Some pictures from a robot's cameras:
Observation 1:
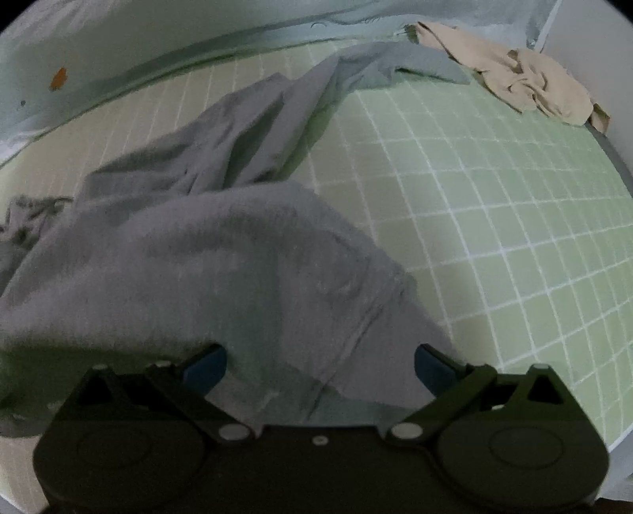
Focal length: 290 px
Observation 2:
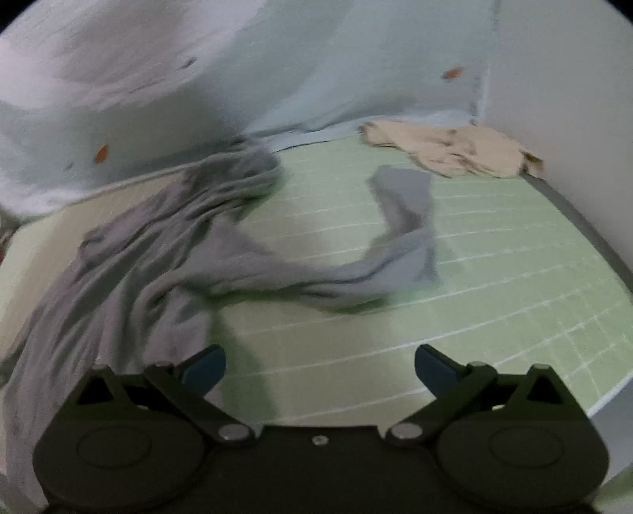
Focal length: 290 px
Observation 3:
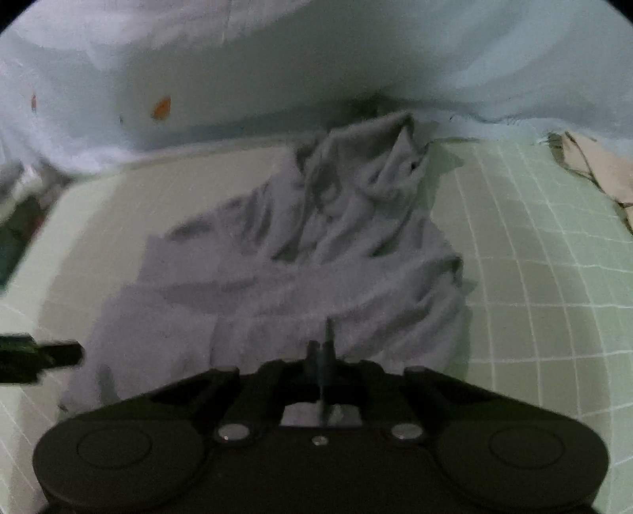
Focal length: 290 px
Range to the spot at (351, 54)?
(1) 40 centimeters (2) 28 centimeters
(2)

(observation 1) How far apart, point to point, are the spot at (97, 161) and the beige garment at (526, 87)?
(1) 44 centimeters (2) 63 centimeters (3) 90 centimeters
(2)

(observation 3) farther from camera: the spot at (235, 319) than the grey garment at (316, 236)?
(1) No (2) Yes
(1)

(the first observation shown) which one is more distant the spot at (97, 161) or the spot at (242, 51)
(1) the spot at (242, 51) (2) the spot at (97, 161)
(1)

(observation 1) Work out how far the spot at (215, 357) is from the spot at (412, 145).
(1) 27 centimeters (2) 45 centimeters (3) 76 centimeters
(1)

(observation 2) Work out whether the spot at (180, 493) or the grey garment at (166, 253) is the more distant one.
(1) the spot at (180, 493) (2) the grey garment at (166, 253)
(2)

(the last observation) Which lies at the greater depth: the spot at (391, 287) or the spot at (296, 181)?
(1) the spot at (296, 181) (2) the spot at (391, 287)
(1)

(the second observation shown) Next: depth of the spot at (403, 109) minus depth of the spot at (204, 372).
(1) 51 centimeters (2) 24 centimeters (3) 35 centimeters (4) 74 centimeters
(1)

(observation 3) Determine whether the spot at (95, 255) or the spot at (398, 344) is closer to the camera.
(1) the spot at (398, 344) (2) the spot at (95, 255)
(1)

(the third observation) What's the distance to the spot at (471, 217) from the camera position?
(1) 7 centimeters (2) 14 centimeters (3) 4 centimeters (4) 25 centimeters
(4)

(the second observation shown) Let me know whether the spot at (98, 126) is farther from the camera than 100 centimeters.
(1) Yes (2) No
(2)

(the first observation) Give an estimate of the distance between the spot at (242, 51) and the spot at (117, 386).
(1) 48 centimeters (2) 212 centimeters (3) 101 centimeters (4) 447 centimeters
(1)

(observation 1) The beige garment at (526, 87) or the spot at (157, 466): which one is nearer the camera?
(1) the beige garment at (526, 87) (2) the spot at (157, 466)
(2)

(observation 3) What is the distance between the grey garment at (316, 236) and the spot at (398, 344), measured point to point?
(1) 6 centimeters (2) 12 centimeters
(2)

